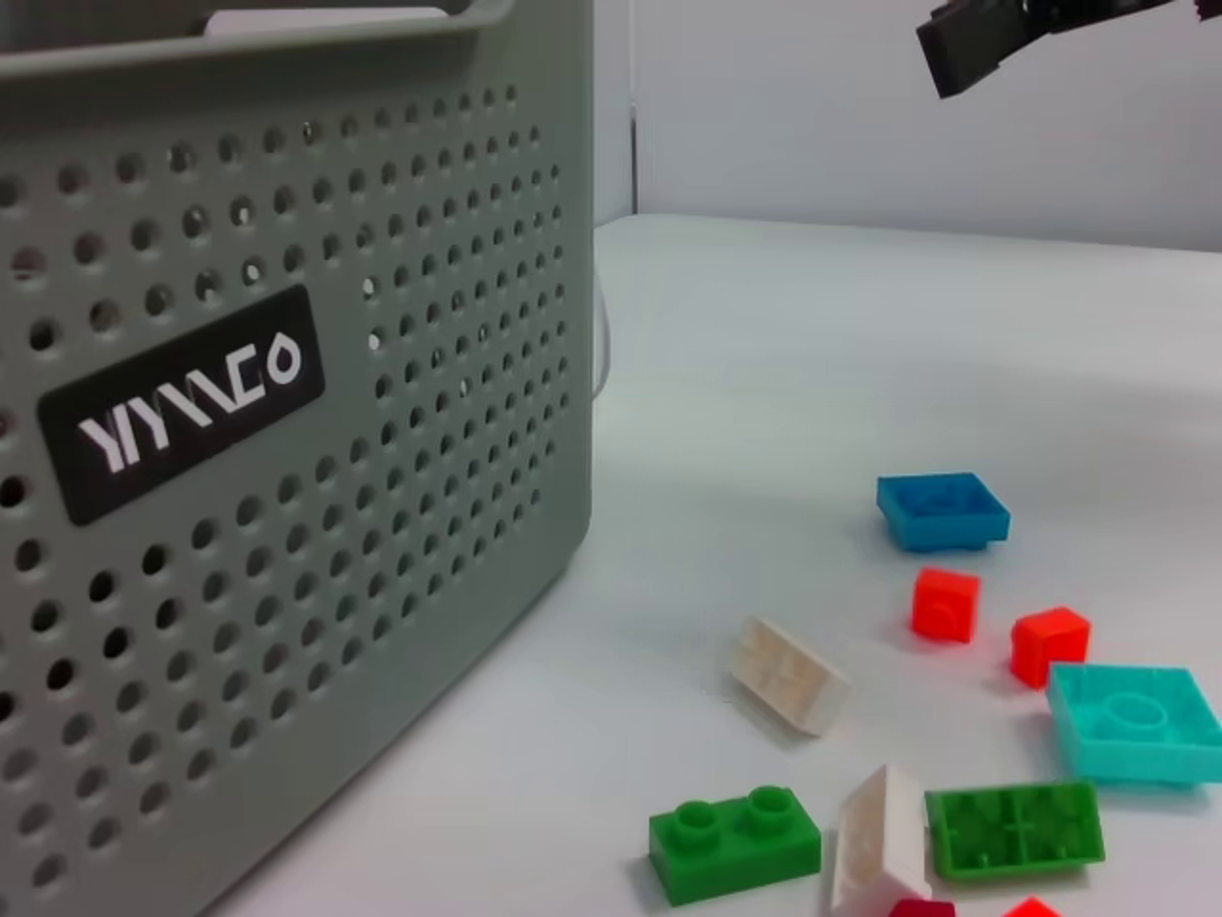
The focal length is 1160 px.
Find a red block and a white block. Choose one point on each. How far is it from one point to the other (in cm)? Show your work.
Red block: pixel (1054, 635), depth: about 28.8 cm
White block: pixel (778, 669), depth: about 28.5 cm
Offset across the image: about 6.9 cm
Depth offset = 28.8 - 28.5 = 0.3 cm
Total distance = sqrt(offset across the image^2 + depth offset^2) = sqrt(6.9^2 + 0.3^2) = 6.9 cm
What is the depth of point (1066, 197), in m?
0.754
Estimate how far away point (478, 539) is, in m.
0.286
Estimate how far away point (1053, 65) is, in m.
0.729
